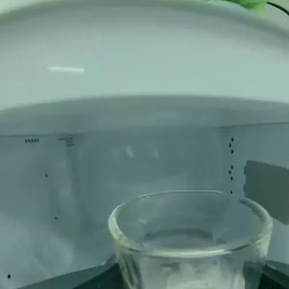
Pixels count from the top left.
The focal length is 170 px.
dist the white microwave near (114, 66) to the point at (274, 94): 64 mm
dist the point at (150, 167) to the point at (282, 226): 237 mm
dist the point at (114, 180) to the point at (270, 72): 297 mm
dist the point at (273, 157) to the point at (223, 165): 142 mm
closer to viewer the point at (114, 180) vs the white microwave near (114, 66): the white microwave near (114, 66)
